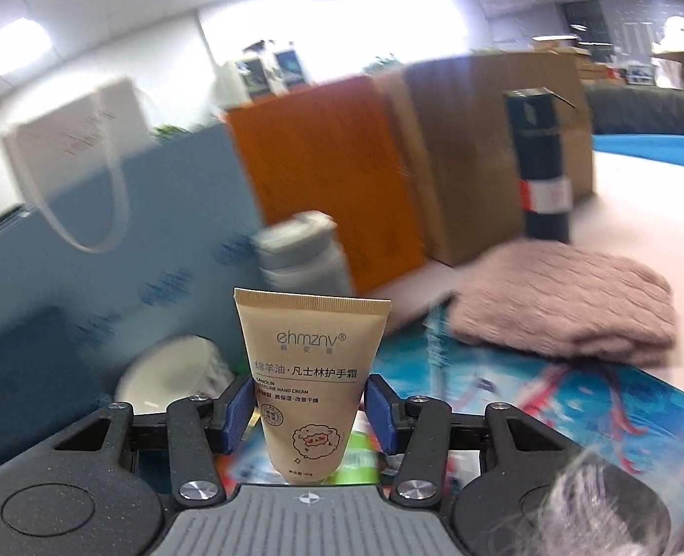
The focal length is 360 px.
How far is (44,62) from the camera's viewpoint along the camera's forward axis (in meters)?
2.228

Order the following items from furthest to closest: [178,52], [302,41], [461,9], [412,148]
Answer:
1. [461,9]
2. [302,41]
3. [178,52]
4. [412,148]

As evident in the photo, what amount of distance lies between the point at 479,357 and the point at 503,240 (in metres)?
0.252

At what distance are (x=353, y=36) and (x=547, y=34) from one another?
144.23 inches

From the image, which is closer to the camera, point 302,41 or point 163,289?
point 163,289

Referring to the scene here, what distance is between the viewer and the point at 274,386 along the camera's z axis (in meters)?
0.113

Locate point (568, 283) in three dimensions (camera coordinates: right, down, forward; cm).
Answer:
(22.0, 0.3, 31.0)

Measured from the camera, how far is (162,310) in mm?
347

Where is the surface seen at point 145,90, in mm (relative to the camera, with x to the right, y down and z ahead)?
(-1938, -1946, 3032)

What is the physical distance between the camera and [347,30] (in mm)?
3739

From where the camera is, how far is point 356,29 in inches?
148.84

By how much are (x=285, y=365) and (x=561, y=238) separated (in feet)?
1.390

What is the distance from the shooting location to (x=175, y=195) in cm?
33.6

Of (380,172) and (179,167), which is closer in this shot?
(179,167)

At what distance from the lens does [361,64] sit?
12.751 feet

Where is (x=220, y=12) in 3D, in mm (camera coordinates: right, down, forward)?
(-1212, -2893, 3080)

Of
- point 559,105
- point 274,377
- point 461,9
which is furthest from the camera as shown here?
point 461,9

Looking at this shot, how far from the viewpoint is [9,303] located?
24.9 centimetres

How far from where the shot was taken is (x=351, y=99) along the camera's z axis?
0.435 m

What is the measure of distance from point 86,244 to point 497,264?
1.384ft

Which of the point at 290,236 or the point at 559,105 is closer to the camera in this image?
the point at 290,236

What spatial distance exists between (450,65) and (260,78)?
3.452 m

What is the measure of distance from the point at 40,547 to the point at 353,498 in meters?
0.052
